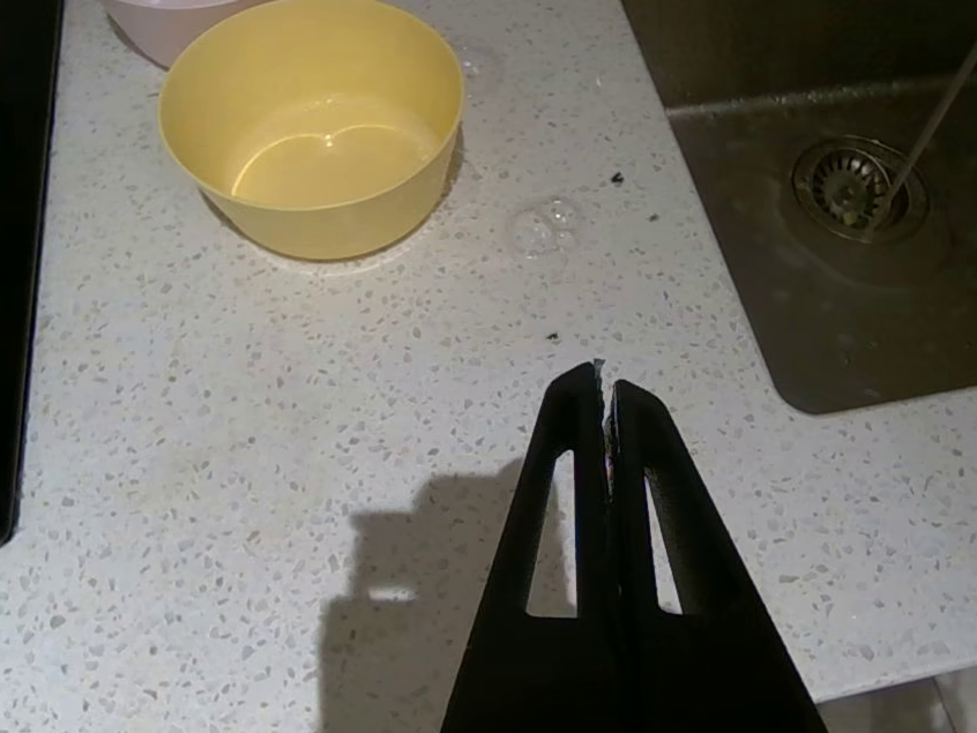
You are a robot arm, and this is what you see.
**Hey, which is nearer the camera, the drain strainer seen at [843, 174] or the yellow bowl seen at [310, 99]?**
yellow bowl

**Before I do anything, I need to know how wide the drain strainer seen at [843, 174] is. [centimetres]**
11.6

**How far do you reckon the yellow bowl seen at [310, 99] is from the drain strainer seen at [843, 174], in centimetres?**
48.1

